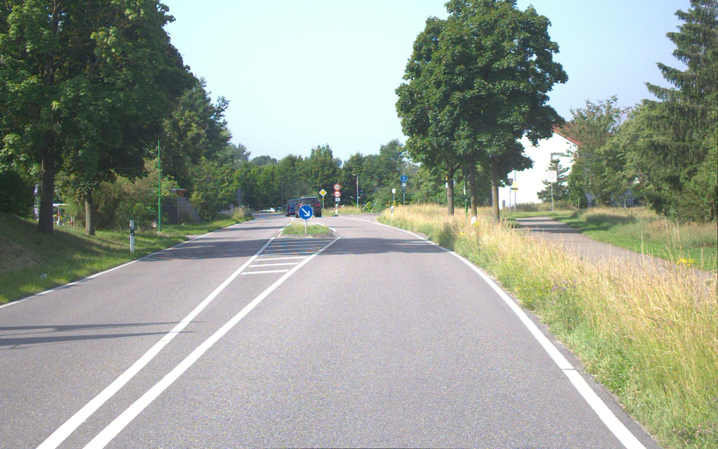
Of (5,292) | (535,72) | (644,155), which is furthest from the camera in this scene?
(644,155)

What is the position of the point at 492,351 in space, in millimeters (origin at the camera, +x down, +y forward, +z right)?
(1333, 13115, 1394)

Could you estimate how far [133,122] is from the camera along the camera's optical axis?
38.9 m

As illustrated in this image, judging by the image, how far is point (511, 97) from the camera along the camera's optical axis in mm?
50653

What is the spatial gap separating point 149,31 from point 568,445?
115 ft

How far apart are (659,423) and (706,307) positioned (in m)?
0.88

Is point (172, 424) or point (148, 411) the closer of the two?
point (172, 424)

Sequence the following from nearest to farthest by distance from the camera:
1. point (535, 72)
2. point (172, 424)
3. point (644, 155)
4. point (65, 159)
point (172, 424), point (65, 159), point (535, 72), point (644, 155)

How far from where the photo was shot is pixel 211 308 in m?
17.8

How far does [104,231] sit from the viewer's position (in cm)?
4480

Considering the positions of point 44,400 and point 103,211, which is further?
point 103,211

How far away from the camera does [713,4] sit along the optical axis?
6440 centimetres

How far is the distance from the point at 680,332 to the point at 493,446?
181cm

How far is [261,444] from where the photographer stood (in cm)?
803

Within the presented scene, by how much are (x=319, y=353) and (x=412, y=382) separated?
6.69 ft

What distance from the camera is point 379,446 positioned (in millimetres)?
7927

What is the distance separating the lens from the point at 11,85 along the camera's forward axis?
33.0 m

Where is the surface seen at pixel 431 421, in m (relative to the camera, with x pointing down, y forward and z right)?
(1.38, 8.88, 0.52)

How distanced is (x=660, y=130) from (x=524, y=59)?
29.6 meters

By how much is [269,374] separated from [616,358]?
120 inches

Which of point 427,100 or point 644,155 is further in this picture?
point 644,155

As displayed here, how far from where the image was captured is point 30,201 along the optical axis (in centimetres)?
3925

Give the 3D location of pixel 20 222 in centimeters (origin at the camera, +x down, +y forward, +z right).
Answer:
(5, 3623, -952)
